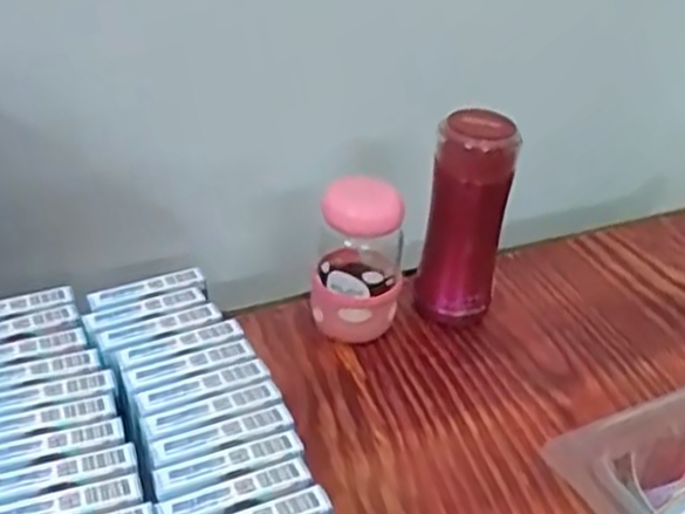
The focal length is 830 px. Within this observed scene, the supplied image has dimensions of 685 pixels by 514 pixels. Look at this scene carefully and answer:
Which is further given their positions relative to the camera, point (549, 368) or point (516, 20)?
point (516, 20)

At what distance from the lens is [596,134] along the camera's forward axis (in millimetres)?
1186

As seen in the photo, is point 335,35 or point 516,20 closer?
point 335,35

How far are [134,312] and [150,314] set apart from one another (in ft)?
0.042

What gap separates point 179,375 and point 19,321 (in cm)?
13.6

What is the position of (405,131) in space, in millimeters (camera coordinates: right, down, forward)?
(79, -157, 1041)

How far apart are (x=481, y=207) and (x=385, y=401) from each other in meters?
0.179

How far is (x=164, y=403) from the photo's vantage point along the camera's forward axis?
1.833 ft

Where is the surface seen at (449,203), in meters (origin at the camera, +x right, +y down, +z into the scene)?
(0.089, -0.045, 0.696)

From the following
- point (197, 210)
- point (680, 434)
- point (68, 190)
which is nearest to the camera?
point (680, 434)

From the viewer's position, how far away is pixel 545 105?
1.124m

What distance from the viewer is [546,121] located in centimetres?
114.5

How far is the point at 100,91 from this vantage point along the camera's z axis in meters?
0.740

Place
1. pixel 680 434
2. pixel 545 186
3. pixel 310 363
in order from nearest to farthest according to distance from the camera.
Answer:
pixel 680 434
pixel 310 363
pixel 545 186

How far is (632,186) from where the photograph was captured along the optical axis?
1.253 meters

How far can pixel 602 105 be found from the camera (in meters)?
1.148

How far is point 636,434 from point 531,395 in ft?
0.665

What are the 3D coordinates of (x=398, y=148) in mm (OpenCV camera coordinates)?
(72, -139, 1063)

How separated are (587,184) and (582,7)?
311mm

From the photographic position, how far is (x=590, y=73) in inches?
43.55

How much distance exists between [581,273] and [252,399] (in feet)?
1.358

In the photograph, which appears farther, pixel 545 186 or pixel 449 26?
pixel 545 186

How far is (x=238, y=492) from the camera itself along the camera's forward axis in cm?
49.4
